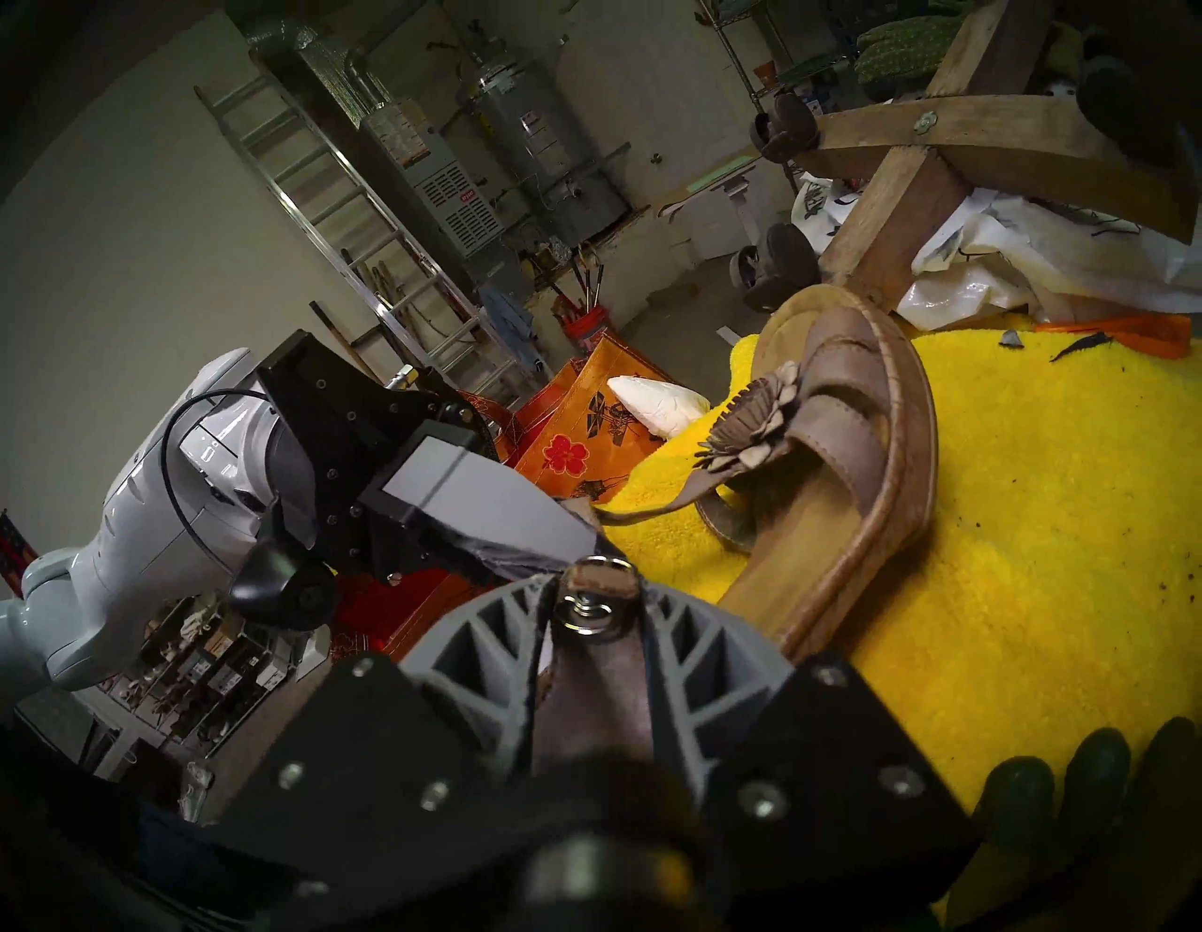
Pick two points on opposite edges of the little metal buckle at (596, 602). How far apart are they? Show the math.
Actual size ≈ 2.0 cm
Opposite edges: (589, 637), (607, 556)
Size in pixels = √((607 − 589)² + (637 − 556)²) = 83 px
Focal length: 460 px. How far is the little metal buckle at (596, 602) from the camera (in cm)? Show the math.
Distance from the camera = focal length × actual size ÷ size in pixels = 460 × 2.0 ÷ 83 = 11.1 cm
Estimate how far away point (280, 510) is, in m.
0.19
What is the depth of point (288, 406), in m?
0.14
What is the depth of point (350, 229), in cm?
247.8
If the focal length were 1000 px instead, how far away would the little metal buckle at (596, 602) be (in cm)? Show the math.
Distance from the camera = focal length × actual size ÷ size in pixels = 1000 × 2.0 ÷ 83 = 24.1 cm
